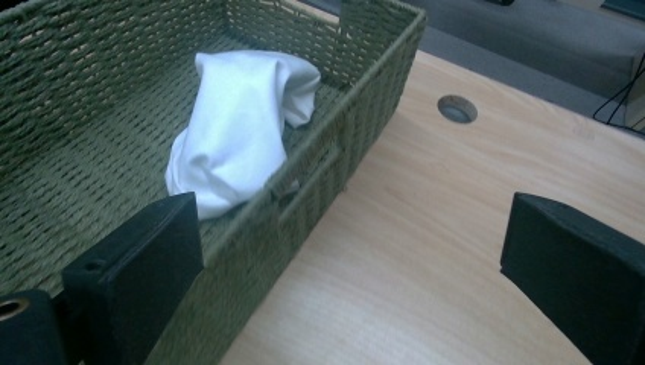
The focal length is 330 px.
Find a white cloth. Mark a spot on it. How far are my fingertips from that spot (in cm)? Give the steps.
Where the fingertips would meet: at (348, 201), depth ≈ 11.2 cm
White cloth: at (259, 85), depth ≈ 27.8 cm
Forward = object depth - fingertip depth = 27.8 - 11.2 = 16.6 cm
Right of the fingertips ≈ -6.1 cm
Down from the fingertips ≈ -8.7 cm
Straight-line distance = √(forward² + right² + down²) = √(16.6² + (-6.1)² + (-8.7)²) = 19.7 cm
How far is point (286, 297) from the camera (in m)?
0.265
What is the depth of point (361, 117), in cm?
26.4
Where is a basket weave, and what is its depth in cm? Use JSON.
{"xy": [99, 79], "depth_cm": 32.3}
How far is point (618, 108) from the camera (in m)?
1.384
